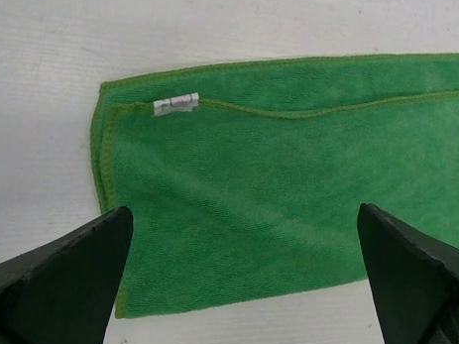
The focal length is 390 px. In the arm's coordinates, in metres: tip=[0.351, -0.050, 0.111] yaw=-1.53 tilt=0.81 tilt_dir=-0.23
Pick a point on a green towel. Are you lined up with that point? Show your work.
Green towel: pixel (244, 188)
Going straight down, the gripper lands at: (210, 175)
Offset right in the image ≈ 0.022 m
Offset up in the image ≈ -0.009 m
Image right, in the arm's axes = (cos(yaw), sin(yaw)) = (cos(-1.53), sin(-1.53)) = (0.041, -0.999)
Image up, in the arm's axes = (-sin(yaw), cos(yaw)) = (0.999, 0.041)
Move = offset right × image right + offset up × image up = 0.022 × (0.041, -0.999) + (-0.009) × (0.999, 0.041) = (-0.008, -0.022) m
Goal = tip + move = (0.351, -0.050) + (-0.008, -0.022) = (0.343, -0.072) m
Length of the move = √((-0.008)² + (-0.022)²) = 0.023 m
Lined up (within 0.02 m)? 0.023 ≥ 0.02, so no
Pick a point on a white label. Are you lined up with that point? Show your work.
White label: pixel (184, 103)
Going straight down, the gripper lands at: (210, 175)
Offset right in the image ≈ -0.016 m
Offset up in the image ≈ 0.044 m
Image right, in the arm's axes = (cos(yaw), sin(yaw)) = (cos(-1.53), sin(-1.53)) = (0.041, -0.999)
Image up, in the arm's axes = (-sin(yaw), cos(yaw)) = (0.999, 0.041)
Move = offset right × image right + offset up × image up = -0.016 × (0.041, -0.999) + 0.044 × (0.999, 0.041) = (0.043, 0.018) m
Goal = tip + move = (0.351, -0.050) + (0.043, 0.018) = (0.394, -0.032) m
Length of the move = √(0.043² + 0.018²) = 0.047 m
Lined up (within 0.02 m)? 0.047 ≥ 0.02, so no
